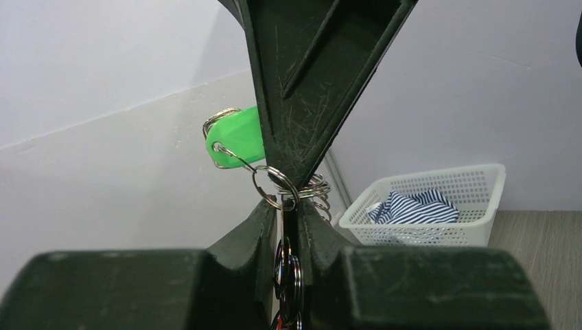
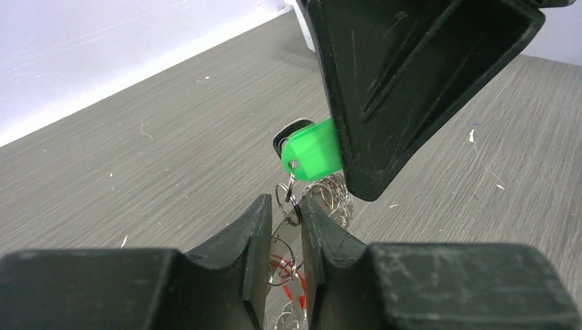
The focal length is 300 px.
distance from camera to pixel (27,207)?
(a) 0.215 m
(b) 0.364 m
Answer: b
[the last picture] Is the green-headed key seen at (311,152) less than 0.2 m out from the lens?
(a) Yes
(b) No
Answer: a
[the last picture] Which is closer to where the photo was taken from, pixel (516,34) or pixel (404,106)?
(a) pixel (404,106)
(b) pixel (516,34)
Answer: b
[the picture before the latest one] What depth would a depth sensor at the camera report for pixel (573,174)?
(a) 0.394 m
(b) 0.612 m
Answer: b
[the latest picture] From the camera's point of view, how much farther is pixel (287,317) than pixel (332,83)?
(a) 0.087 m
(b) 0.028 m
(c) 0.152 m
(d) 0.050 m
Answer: c
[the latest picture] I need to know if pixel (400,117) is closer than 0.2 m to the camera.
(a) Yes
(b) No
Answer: a
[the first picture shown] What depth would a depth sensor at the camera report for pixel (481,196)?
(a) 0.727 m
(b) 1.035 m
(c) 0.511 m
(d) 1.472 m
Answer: a
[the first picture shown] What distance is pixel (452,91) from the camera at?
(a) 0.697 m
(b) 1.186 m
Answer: a
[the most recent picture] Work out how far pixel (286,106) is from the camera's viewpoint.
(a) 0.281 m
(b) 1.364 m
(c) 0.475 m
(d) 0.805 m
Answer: c
